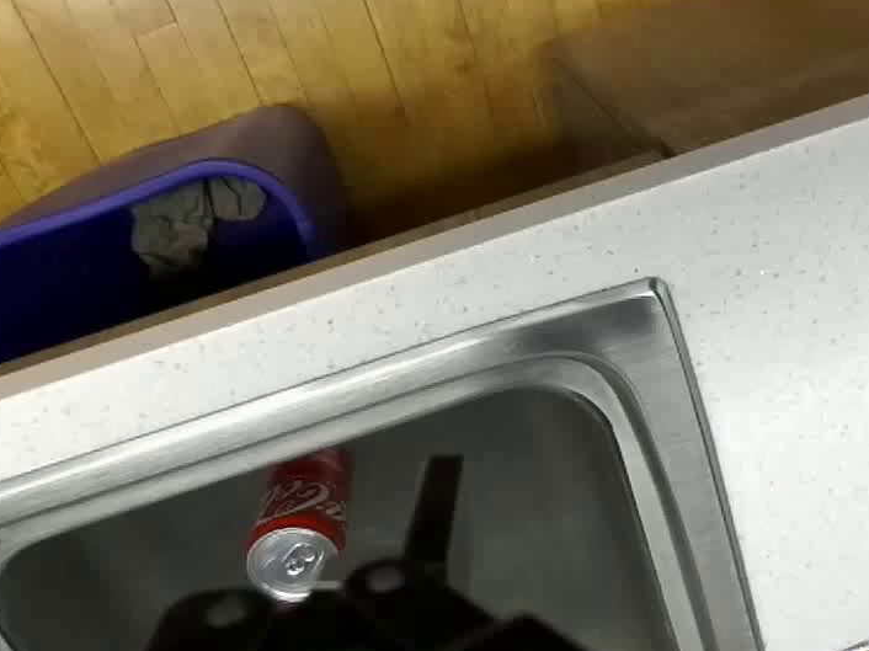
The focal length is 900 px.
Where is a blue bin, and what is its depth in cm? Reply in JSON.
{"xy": [37, 283], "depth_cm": 94.1}
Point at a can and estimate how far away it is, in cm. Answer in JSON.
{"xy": [300, 523], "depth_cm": 51.8}
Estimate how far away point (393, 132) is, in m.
1.242
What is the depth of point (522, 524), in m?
0.659
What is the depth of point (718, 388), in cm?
48.0
